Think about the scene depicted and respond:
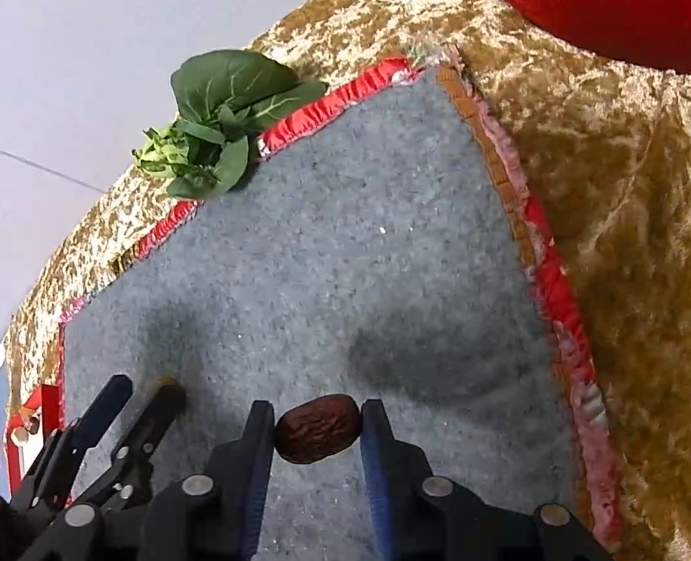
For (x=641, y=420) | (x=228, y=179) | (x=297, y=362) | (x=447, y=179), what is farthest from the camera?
(x=228, y=179)

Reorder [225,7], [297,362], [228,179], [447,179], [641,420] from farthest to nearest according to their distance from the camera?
1. [225,7]
2. [228,179]
3. [297,362]
4. [447,179]
5. [641,420]

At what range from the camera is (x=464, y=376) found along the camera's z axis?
0.454 ft

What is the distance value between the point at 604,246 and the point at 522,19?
0.135 metres

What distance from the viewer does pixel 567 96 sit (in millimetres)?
145

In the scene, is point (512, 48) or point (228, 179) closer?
point (512, 48)

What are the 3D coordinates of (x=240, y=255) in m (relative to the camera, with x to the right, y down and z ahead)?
(-0.058, -0.014, 0.215)

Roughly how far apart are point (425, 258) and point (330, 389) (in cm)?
6.9

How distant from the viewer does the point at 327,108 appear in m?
0.198

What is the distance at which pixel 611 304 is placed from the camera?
0.388 ft

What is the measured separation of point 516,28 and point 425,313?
16.2 cm

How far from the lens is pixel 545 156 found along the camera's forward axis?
0.145 m

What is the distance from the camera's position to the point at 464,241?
0.485ft

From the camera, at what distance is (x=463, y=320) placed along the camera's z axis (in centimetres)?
14.3

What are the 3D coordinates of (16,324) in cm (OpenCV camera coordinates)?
(-53.9, 5.8, 49.1)

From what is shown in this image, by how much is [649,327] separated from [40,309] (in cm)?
60.0

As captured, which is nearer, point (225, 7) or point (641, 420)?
point (641, 420)

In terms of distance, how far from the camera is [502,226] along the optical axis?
139 mm

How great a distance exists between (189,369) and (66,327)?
21.9 centimetres

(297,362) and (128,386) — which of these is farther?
(128,386)

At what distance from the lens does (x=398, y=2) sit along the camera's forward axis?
214mm

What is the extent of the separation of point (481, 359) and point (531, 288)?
3.1 centimetres

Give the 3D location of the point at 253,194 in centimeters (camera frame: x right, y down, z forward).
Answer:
(-5.1, -4.9, 21.8)
